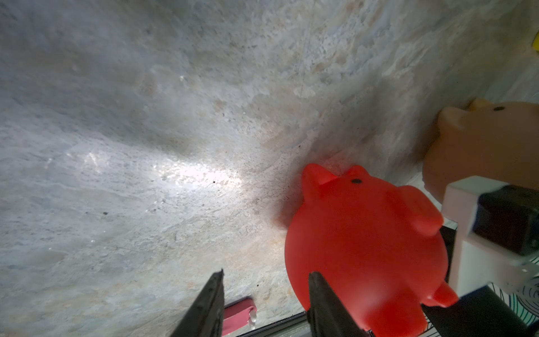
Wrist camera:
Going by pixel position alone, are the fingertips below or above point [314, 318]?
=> above
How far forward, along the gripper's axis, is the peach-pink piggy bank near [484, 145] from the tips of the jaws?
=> approx. 9.8 centimeters
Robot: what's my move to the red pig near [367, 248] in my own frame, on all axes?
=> right 6.0 centimeters; up 0.0 centimeters; forward 1.8 centimeters
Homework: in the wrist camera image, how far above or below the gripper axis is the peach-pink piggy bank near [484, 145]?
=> up 3.1 centimeters
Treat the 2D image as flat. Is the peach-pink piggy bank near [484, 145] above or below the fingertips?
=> above
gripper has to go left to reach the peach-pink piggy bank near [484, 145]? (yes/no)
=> no
